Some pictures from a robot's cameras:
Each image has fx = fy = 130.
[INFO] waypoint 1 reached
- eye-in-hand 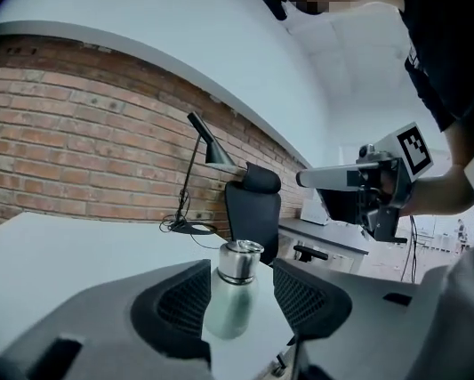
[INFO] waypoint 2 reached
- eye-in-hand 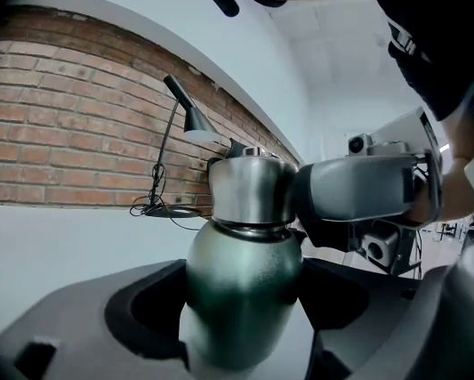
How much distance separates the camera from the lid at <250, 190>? 0.076 m
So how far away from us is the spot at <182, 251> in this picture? 0.235 m
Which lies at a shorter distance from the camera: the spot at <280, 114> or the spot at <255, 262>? the spot at <255, 262>
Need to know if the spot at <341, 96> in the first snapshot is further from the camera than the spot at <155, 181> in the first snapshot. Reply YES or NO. YES
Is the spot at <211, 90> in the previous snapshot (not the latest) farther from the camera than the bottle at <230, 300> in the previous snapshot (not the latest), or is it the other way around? the spot at <211, 90> in the previous snapshot (not the latest)
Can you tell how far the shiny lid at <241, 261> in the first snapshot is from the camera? 0.134 m
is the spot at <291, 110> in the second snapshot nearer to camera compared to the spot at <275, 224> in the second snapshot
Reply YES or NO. NO
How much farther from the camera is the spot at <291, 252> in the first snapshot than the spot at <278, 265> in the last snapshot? 1.489 m
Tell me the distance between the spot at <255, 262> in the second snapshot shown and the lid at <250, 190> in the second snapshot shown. 0.043 m
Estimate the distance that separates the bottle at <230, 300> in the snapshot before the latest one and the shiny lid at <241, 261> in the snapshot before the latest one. 0.050 m
